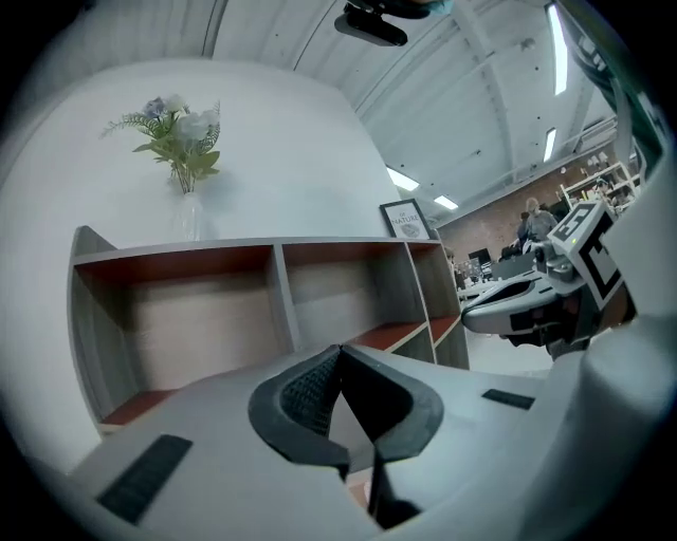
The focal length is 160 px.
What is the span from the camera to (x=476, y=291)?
188.2cm

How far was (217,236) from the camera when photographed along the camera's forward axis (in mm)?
328

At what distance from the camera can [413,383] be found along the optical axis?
0.199 feet

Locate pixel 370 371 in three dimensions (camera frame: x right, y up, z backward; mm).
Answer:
(16, -54, -76)

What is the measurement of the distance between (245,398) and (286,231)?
16.73 inches

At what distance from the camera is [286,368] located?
0.073 meters

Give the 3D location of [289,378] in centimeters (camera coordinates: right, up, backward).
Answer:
(-2.4, -5.1, -6.4)

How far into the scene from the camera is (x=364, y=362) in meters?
0.079

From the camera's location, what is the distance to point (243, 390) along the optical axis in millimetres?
54

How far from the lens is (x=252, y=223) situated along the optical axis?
0.382 metres

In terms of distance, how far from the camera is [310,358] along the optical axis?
84mm

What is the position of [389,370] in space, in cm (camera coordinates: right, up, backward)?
(2.5, -5.1, -7.1)

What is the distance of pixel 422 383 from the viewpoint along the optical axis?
59mm
